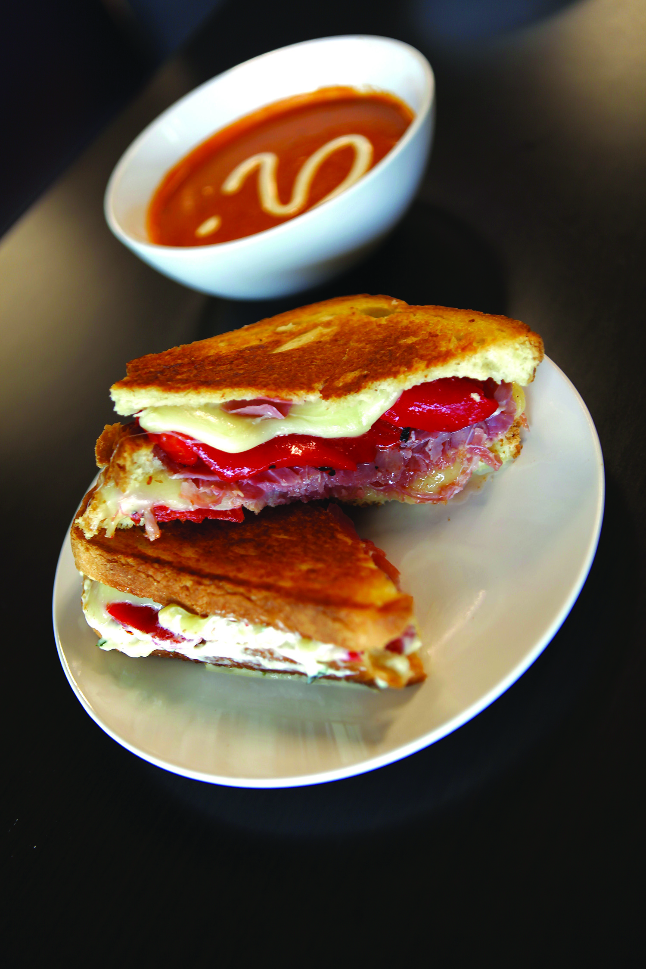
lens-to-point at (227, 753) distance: 9.1 inches
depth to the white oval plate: 9.3 inches
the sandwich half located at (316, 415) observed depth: 10.4 inches
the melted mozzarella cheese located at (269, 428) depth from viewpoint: 10.6 inches
